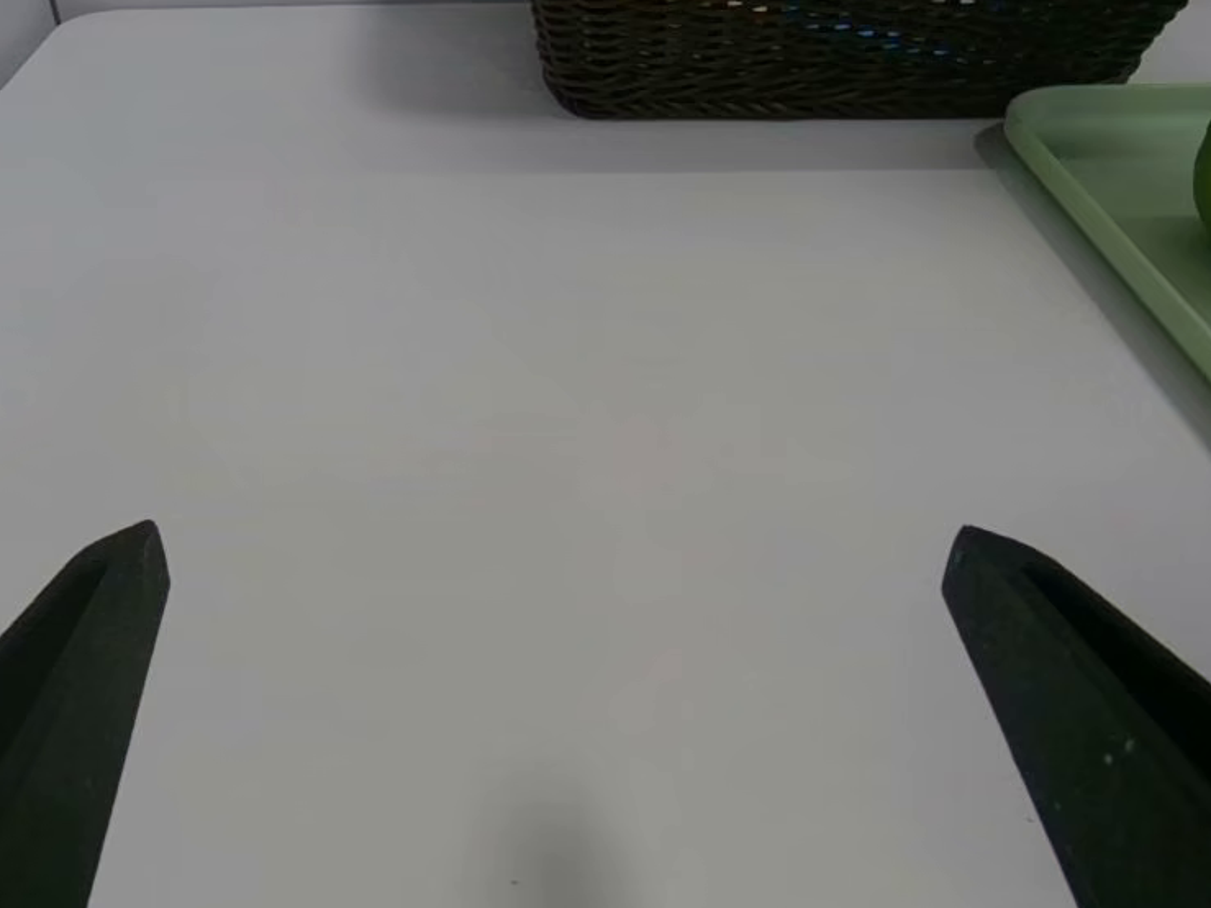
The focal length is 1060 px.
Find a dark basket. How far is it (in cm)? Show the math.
Pixel: (851, 51)
Edges: (538, 53), (1144, 53)
Span in the image = 1144 - 538 = 606 px
Actual span ≈ 23.9 cm
Distance = focal length × actual span / span in the image = 1060 × 23.9 / 606 = 41.8 cm
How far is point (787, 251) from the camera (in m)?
0.357
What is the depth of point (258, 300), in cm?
34.4
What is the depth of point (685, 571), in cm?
25.0
